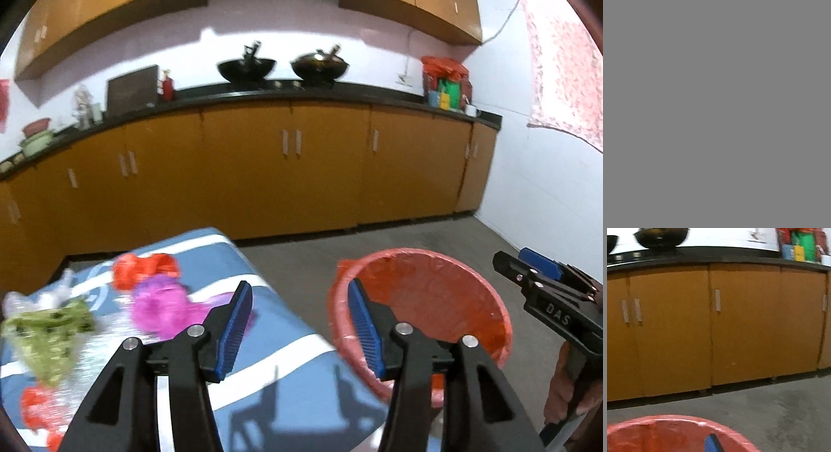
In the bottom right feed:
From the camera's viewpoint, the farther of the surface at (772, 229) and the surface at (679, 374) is the surface at (772, 229).
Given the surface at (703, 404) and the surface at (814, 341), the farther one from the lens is the surface at (814, 341).
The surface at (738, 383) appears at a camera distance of 1.39 m.
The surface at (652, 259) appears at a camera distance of 0.92 m.
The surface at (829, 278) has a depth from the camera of 1.24 m.
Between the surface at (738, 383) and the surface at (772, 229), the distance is 1.26 m.
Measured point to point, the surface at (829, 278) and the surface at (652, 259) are 1.05 m apart.
